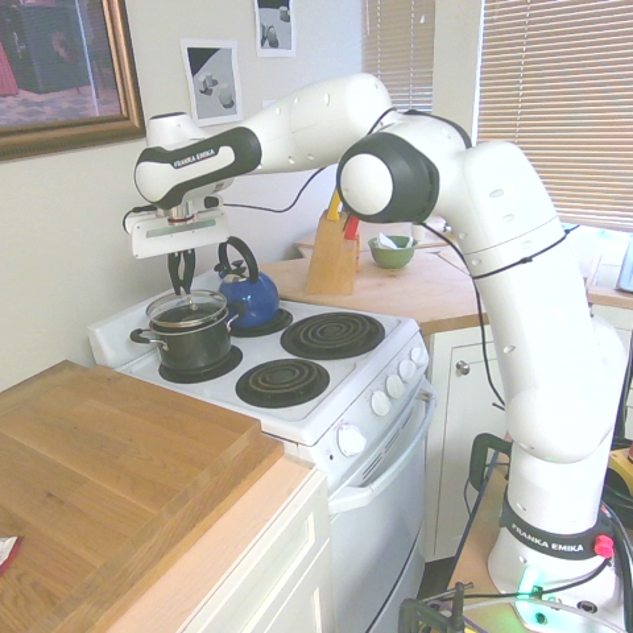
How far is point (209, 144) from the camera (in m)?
0.741
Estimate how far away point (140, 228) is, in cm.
97.0
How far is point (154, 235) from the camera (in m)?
0.992
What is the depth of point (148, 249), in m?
0.996
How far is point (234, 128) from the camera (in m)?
0.727
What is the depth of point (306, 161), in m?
0.720
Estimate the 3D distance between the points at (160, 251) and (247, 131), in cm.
37.1
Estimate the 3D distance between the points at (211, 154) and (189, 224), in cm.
28.8
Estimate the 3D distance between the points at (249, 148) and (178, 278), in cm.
41.5
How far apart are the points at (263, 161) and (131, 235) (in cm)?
35.3
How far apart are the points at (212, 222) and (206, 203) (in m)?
0.052
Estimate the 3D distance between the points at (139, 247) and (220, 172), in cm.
30.6
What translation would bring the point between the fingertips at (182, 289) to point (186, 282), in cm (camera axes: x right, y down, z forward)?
1.1, -1.3, -1.5
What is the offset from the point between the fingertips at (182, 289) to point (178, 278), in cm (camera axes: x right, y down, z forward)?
-0.3, -2.0, -2.8
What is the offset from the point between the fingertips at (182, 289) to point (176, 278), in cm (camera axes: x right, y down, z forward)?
-0.8, -2.0, -3.1
